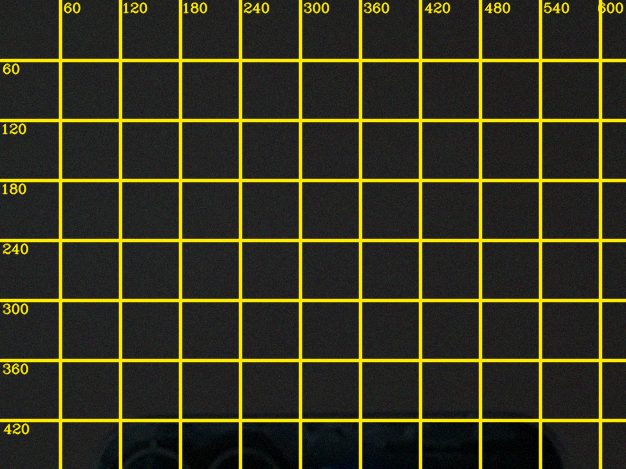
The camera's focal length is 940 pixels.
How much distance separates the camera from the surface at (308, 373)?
30.5 cm

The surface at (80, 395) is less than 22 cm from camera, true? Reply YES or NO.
NO

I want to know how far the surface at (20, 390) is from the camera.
31.0 cm

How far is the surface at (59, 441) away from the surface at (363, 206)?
12.5 cm

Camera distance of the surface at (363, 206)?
31.2 cm

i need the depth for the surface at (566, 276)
30.5 cm

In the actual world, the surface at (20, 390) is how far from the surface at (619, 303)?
19.8 cm

